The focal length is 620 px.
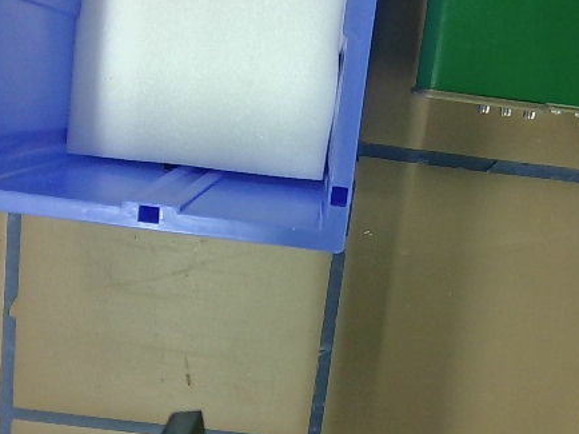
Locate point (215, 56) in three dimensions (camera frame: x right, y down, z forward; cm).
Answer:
(-4.8, -10.5, 40.9)

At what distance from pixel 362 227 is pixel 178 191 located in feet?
0.497

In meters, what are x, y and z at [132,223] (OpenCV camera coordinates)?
(-0.081, 0.003, 0.330)

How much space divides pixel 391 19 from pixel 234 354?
0.279 metres

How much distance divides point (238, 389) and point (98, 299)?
128mm

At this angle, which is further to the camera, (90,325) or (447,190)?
(90,325)

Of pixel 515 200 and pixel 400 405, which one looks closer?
pixel 515 200

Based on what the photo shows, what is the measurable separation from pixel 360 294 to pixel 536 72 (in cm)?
20.7

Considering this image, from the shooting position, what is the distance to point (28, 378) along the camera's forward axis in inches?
20.00

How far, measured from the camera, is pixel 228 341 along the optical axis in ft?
1.602

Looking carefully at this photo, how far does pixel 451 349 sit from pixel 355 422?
0.097 metres

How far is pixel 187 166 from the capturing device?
429mm

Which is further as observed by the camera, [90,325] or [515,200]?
[90,325]

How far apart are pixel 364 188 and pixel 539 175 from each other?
12.9 cm

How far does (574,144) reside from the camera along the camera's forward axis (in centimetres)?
43.5

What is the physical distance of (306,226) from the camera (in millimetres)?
333

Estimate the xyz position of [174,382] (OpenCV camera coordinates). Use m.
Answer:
(-0.090, 0.130, 0.499)

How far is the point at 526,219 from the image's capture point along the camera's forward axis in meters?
0.449

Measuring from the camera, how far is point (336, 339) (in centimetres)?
48.1

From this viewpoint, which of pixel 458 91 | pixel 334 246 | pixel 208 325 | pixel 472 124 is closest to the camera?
pixel 334 246

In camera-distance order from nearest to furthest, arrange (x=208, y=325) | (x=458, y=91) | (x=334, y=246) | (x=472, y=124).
(x=334, y=246) < (x=458, y=91) < (x=472, y=124) < (x=208, y=325)

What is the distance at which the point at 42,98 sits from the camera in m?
0.386

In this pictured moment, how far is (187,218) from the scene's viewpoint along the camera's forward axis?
1.075ft
